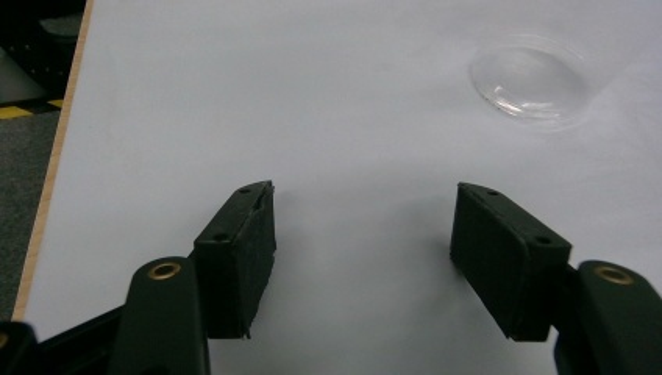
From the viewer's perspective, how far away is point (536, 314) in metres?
0.08

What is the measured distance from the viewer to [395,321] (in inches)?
5.63

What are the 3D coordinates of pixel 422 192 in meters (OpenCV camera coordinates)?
(0.047, 0.003, 0.176)

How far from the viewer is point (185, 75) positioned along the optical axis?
209 millimetres

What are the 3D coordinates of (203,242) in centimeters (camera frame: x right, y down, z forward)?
(-2.8, 1.2, 7.5)

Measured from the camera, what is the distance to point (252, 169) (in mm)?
179

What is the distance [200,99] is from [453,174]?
152mm

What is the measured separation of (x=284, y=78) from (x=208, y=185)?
8.6cm

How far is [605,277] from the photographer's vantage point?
0.07 metres

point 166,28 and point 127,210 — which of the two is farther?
point 166,28

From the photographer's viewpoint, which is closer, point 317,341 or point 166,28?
point 317,341

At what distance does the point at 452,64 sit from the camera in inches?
9.04

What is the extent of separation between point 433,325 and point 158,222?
0.436 ft

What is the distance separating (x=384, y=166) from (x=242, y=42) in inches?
5.16

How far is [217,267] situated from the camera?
76 millimetres

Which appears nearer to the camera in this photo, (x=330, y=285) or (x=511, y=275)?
(x=511, y=275)

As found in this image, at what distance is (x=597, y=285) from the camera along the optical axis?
0.219ft

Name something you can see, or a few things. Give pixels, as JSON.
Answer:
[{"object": "cup", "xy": [531, 83]}]
